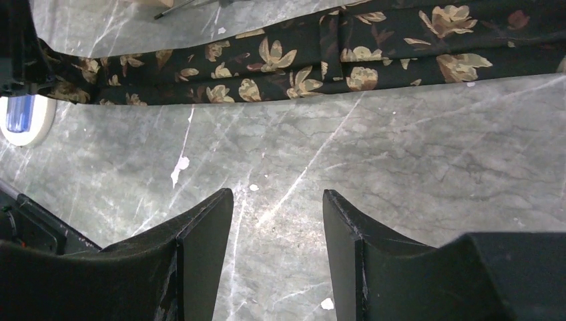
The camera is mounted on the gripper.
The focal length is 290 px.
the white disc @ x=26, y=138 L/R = left
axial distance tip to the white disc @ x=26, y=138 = 17 cm
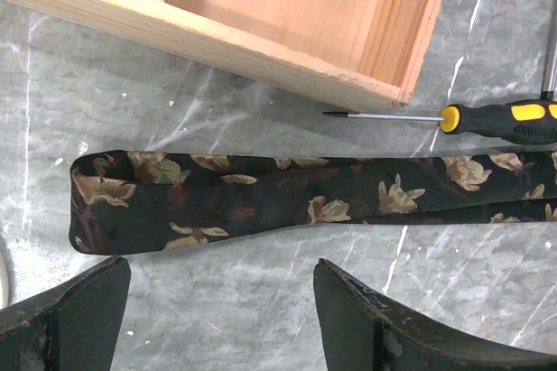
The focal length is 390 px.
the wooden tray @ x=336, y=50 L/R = right
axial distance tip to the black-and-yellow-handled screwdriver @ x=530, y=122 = 10 cm
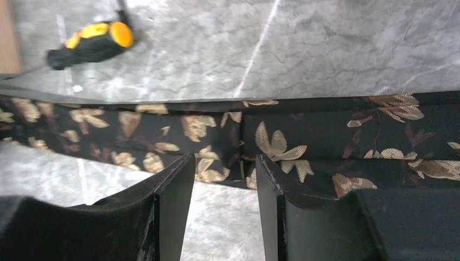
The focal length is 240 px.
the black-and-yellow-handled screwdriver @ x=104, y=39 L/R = left
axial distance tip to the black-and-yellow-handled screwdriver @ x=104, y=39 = 7 cm
